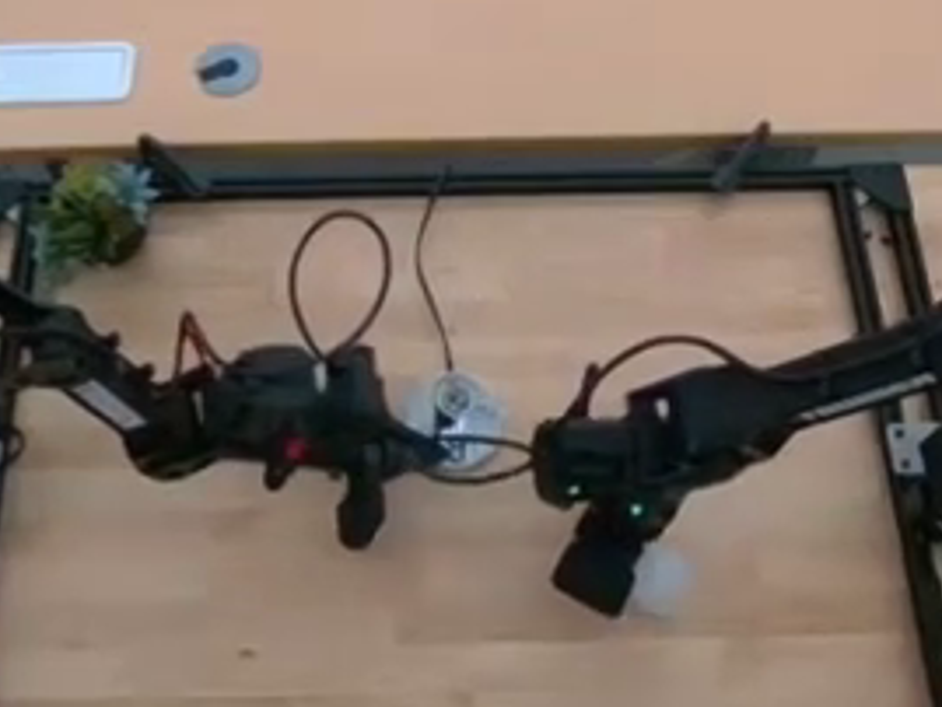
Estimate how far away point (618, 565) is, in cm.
90.0
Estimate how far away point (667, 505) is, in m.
0.874
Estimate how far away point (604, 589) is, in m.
0.886
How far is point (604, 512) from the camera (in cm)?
92.3
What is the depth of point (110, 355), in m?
0.813
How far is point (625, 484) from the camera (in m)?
0.834
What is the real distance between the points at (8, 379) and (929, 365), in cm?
58.5
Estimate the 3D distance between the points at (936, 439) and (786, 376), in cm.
23.9
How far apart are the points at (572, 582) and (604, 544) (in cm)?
5.2
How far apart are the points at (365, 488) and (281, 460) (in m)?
0.082
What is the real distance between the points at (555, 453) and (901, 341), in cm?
25.3
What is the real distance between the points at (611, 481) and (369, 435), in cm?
26.7
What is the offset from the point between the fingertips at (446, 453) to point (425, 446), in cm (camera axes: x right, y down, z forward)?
-1.9, -0.7, -0.7
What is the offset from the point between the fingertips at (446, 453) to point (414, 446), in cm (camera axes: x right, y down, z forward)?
-2.9, -0.7, -0.6
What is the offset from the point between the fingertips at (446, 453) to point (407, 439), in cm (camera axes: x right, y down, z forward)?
-3.5, -1.4, -1.3
